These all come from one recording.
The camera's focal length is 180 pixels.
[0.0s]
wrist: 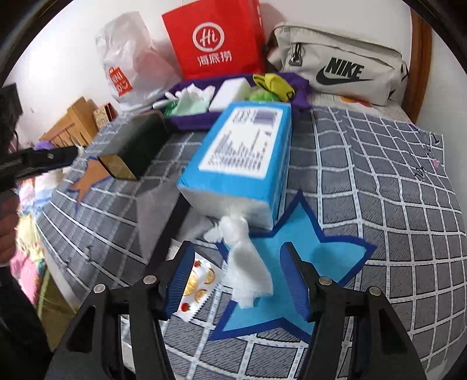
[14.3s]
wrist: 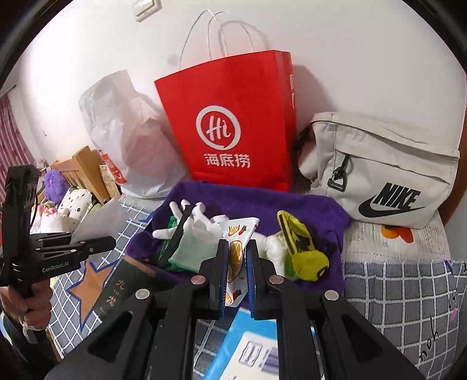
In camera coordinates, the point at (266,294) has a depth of 6.9 cm.
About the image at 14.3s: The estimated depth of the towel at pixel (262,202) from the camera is 33.9 cm.
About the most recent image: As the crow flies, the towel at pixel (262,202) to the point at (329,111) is 23.6 cm.
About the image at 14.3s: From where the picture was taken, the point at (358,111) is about 27.5 cm away.
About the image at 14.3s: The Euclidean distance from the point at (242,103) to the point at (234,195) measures 17.9 cm.
